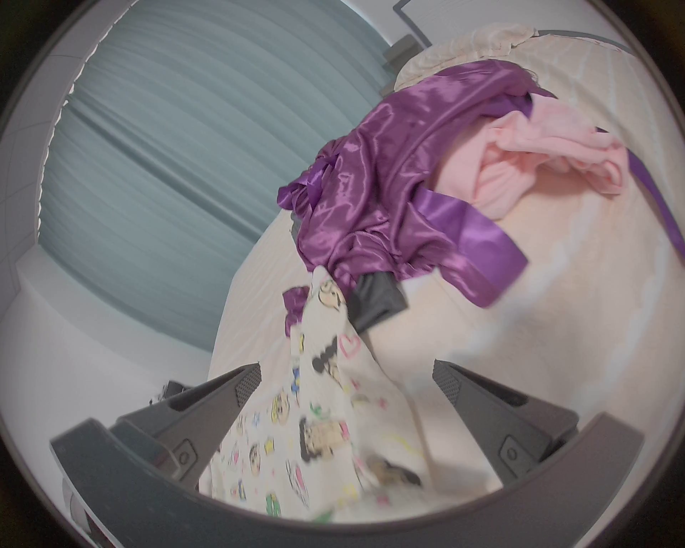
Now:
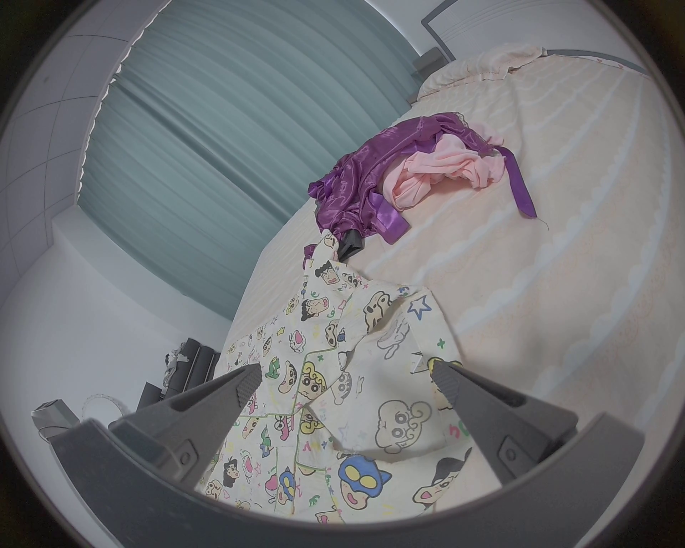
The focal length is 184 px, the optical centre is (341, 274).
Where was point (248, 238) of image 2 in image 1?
[217, 264]
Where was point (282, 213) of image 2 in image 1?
[256, 233]
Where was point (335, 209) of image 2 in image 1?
[334, 230]
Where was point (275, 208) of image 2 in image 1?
[248, 230]
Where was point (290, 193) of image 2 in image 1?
[263, 210]
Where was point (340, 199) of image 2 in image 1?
[341, 208]
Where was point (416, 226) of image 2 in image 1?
[538, 266]
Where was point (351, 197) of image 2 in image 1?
[363, 203]
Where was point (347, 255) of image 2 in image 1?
[372, 326]
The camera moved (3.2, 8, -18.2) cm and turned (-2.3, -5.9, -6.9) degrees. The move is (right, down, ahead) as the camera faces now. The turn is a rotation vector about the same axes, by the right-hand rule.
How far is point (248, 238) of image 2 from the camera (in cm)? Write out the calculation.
In image 1: (217, 264)
Lens distortion: too large to triangulate
Depth ≈ 160.7 cm
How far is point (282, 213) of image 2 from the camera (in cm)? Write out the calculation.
In image 1: (256, 233)
Lens distortion: too large to triangulate
Depth ≈ 149.9 cm
